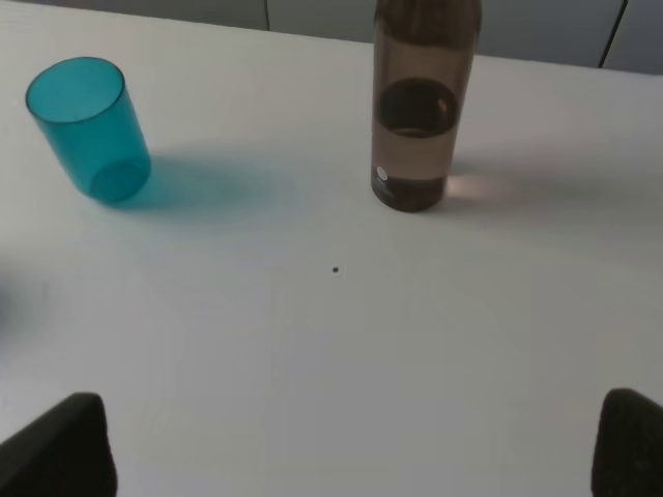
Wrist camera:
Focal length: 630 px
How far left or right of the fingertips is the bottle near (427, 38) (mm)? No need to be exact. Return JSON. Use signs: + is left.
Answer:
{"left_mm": -59}
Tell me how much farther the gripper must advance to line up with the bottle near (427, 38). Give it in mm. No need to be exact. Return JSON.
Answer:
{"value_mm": 279}
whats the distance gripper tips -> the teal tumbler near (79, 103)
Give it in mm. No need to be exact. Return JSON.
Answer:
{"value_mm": 440}
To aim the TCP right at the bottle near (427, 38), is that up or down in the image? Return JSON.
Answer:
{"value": "up"}
